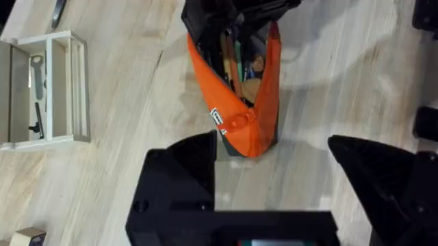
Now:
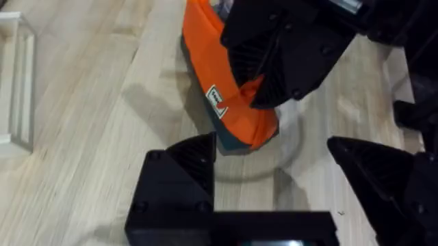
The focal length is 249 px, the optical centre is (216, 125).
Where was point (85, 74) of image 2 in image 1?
[122, 77]
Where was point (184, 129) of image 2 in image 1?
[197, 128]
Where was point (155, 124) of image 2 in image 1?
[173, 123]
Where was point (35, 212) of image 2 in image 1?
[94, 184]
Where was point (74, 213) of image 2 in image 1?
[118, 188]
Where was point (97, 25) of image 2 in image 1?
[130, 29]
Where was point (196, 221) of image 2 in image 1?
on the gripper
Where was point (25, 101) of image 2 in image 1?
[82, 103]
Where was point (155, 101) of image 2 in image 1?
[175, 103]
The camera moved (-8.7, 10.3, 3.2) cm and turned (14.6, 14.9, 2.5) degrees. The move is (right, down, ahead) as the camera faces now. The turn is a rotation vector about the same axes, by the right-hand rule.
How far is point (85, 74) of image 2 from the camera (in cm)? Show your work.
Same point in image 1: (122, 77)
Lens distortion: small
With the camera's turn undone = (122, 77) rotated by (-14.6, -14.9, -2.5) degrees = (39, 145)
Parallax in y = 145 - 74 = 71 px
Pixels from centre = 145 - 125 = 20 px
Depth = (focal length * move down - pixels from centre * move ahead) / parallax = (249 * 10.3 - 20 * 3.2) / 71 = (2564.7 - 64) / 71 = 2500.7 / 71 = 35.2 cm
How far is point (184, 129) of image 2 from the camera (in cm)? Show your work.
Same point in image 1: (197, 128)
Lens distortion: small
With the camera's turn undone = (197, 128) rotated by (-14.6, -14.9, -2.5) degrees = (128, 198)
Parallax in y = 198 - 129 = 69 px
Pixels from centre = 198 - 125 = 73 px
Depth = (focal length * move down - pixels from centre * move ahead) / parallax = (249 * 10.3 - 73 * 3.2) / 69 = (2564.7 - 233.6) / 69 = 2331.1 / 69 = 33.8 cm
